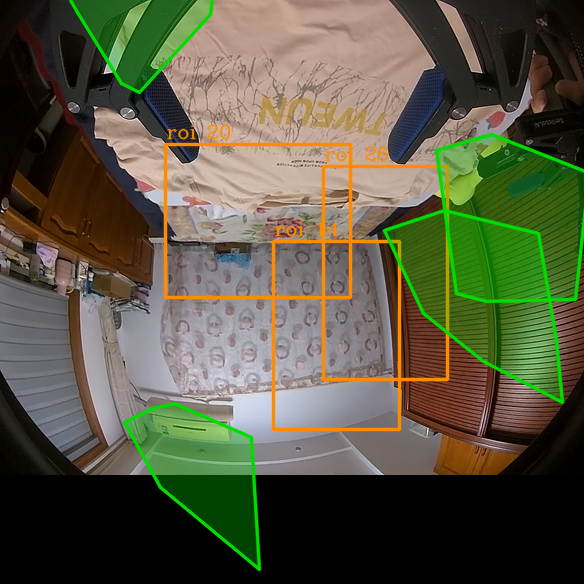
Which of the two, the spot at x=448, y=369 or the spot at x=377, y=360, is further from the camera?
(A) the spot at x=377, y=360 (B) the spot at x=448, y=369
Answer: (A)
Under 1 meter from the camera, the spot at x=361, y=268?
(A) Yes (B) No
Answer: (B)
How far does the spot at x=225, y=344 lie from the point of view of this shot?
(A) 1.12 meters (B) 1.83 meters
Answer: (B)
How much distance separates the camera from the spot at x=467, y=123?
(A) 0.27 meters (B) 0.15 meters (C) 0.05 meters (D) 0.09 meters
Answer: (A)
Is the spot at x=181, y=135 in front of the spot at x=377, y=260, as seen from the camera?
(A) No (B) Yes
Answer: (B)
